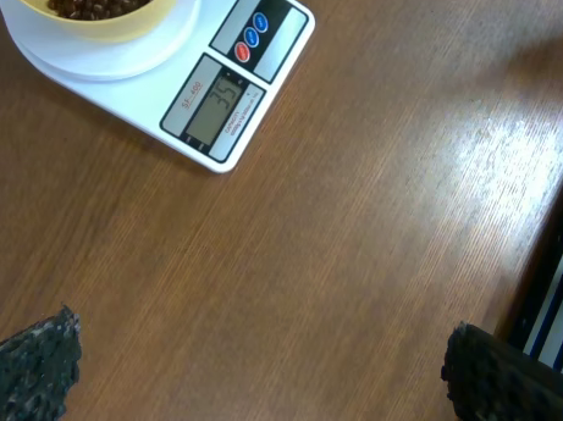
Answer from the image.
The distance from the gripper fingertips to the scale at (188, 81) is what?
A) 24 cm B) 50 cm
A)
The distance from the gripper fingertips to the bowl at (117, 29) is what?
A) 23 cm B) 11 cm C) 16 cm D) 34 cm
A)
